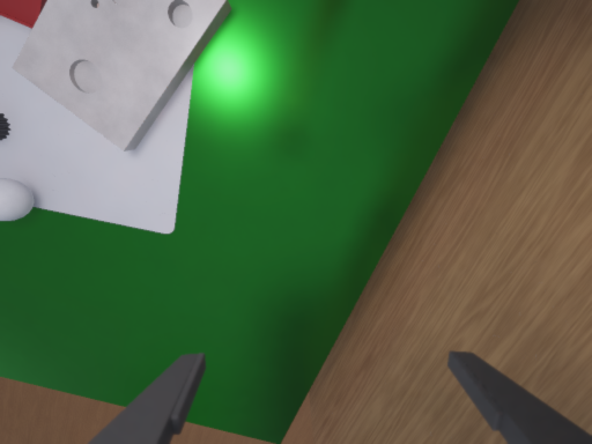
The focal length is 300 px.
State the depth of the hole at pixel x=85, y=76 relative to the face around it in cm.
0.9

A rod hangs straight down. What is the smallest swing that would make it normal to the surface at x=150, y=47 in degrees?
0

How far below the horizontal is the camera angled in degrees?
71

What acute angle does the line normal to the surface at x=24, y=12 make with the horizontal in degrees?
90

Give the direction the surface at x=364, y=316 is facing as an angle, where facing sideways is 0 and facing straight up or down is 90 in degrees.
0

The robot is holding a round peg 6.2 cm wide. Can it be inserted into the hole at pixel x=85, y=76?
no

